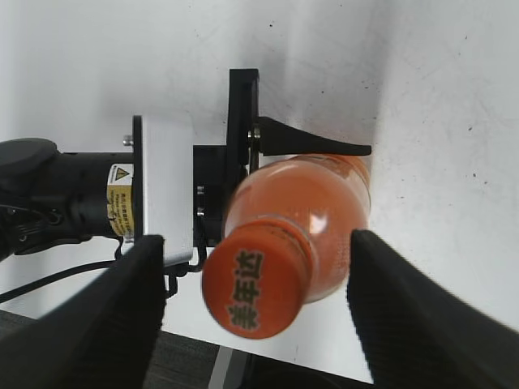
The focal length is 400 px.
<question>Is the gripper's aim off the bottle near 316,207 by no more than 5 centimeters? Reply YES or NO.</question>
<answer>YES.</answer>
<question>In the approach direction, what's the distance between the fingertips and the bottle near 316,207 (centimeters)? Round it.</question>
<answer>3 centimeters in the pointing direction.</answer>
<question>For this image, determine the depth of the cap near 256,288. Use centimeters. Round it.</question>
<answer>Looks like 11 centimeters.</answer>
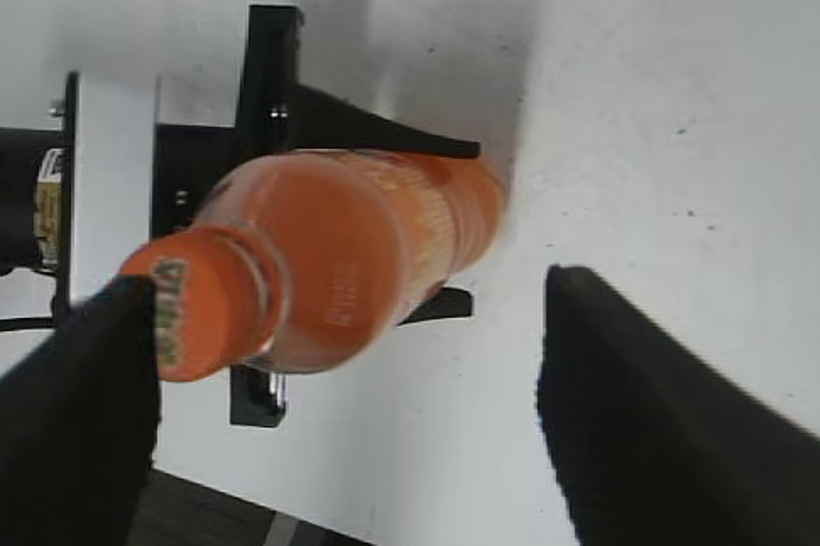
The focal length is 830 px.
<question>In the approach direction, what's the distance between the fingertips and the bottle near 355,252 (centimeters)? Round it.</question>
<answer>8 centimeters in the pointing direction.</answer>
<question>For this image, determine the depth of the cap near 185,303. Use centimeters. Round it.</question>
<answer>Looks like 16 centimeters.</answer>
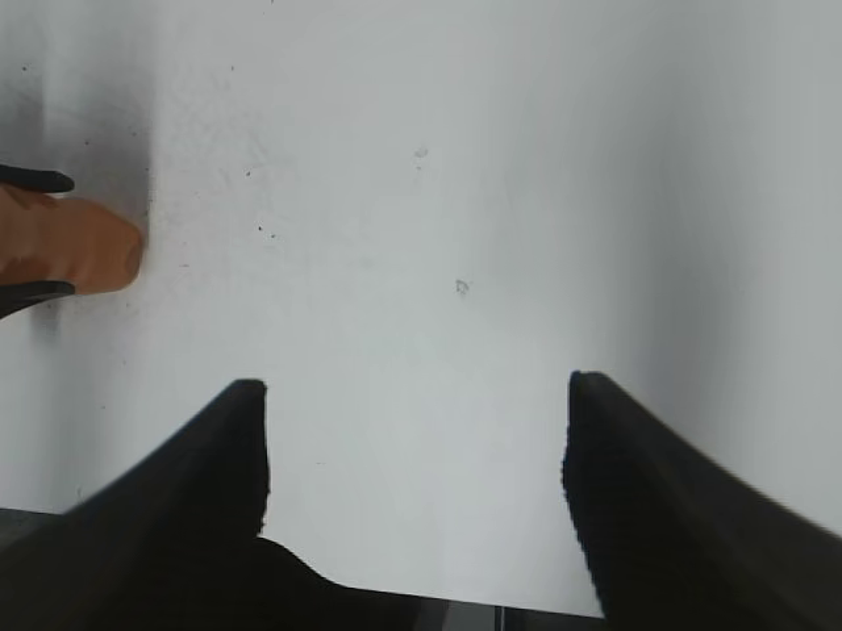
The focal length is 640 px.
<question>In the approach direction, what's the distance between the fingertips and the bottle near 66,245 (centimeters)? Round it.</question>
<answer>24 centimeters in the pointing direction.</answer>
